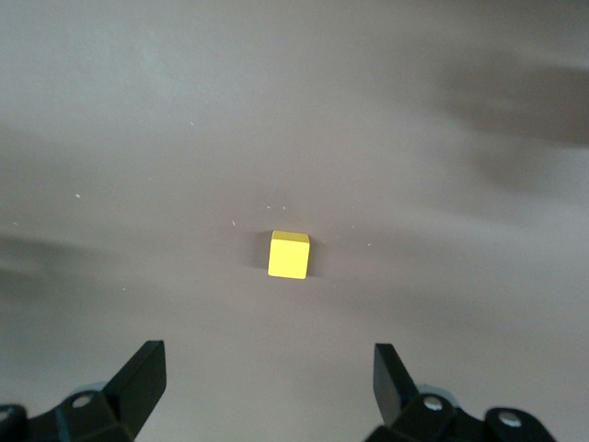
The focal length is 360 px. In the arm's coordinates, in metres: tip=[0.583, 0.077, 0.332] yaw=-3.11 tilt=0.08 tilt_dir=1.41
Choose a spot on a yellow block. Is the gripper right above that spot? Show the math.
Yellow block: at (289, 246)
Spot straight below the gripper: (290, 218)
Offset right in the picture ≈ 0.000 m
Offset up in the picture ≈ -0.027 m
Picture right, in the arm's axes = (cos(yaw), sin(yaw)) = (cos(-3.11), sin(-3.11)) = (-1.000, -0.032)
Picture up, in the arm's axes = (-sin(yaw), cos(yaw)) = (0.032, -1.000)
Move = offset right × picture right + offset up × picture up = 0.000 × (-1.000, -0.032) + (-0.027) × (0.032, -1.000) = (-0.001, 0.027) m
Goal = tip + move = (0.583, 0.077) + (-0.001, 0.027) = (0.582, 0.104) m
Length of the move = √((-0.001)² + 0.027²) = 0.027 m
Lined up (within 0.02 m)? 0.027 ≥ 0.02, so no
